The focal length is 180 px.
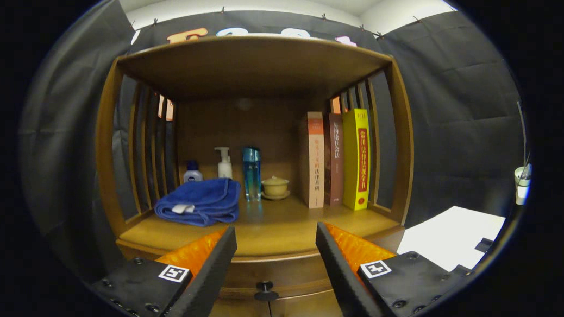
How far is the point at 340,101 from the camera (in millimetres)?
527

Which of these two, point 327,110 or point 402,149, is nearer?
point 402,149

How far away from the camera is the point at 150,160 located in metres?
0.36

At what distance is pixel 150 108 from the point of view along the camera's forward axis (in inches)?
13.74

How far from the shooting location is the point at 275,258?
222 millimetres

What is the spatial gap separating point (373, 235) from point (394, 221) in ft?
0.25

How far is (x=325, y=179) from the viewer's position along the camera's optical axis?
1.535ft

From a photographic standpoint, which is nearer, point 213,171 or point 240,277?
point 240,277

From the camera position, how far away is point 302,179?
53.2 cm

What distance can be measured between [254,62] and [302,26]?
1024 millimetres

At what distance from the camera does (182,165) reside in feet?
1.75

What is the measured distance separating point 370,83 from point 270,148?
1.262 feet

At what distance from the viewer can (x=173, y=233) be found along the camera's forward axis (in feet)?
0.87

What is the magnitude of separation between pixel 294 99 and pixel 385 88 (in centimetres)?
79.6

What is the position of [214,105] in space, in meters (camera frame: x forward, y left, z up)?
(0.550, 0.228, 0.208)

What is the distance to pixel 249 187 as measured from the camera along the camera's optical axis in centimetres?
53.3

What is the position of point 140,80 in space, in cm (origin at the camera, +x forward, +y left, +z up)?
(27.2, 32.3, 20.9)

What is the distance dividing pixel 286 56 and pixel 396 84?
0.744ft

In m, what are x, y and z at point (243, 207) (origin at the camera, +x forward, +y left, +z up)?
(0.453, 0.103, -0.152)

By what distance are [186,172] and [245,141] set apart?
0.741 feet

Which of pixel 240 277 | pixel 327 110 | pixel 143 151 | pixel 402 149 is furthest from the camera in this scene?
pixel 327 110

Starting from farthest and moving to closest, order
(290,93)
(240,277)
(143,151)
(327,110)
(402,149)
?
(327,110)
(290,93)
(143,151)
(402,149)
(240,277)

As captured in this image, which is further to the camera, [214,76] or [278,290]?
[214,76]
